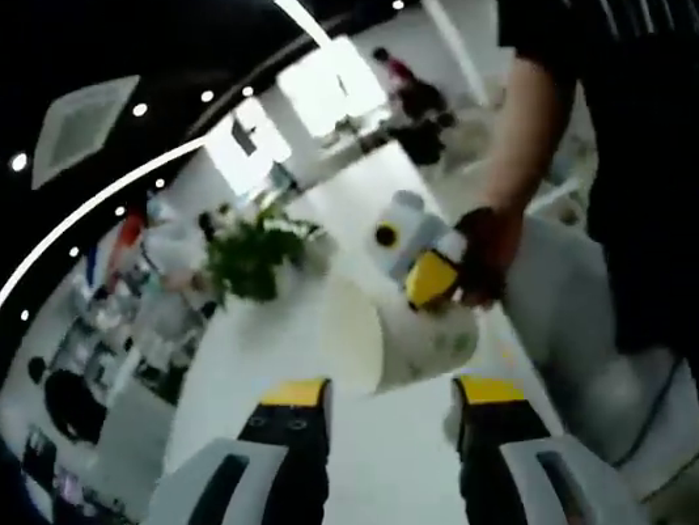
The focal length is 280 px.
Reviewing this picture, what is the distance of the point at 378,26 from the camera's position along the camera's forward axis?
367.7 centimetres

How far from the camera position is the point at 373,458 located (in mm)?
364

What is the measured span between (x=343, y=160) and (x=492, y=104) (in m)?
2.78

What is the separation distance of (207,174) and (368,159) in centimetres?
462.7

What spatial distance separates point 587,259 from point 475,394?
0.29m

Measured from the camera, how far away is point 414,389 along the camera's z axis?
423 mm

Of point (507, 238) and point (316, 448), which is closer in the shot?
point (316, 448)

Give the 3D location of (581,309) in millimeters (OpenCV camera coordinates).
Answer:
(274, 58, 244)

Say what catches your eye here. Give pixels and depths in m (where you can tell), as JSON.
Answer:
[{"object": "table", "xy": [381, 515]}, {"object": "potted plant", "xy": [251, 253], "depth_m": 0.792}]

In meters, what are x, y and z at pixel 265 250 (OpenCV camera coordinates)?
(-0.255, -0.035, 0.815)

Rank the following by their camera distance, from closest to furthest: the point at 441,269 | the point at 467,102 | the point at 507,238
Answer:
the point at 441,269 → the point at 507,238 → the point at 467,102

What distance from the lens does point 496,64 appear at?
3277mm

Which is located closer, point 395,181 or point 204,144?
point 395,181

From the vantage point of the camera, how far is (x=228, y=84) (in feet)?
12.27

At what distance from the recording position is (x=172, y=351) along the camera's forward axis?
7.168 feet

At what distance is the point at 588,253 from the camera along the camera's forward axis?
24.1 cm

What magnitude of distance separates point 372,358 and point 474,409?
57 millimetres

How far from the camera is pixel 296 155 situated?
4.98 meters
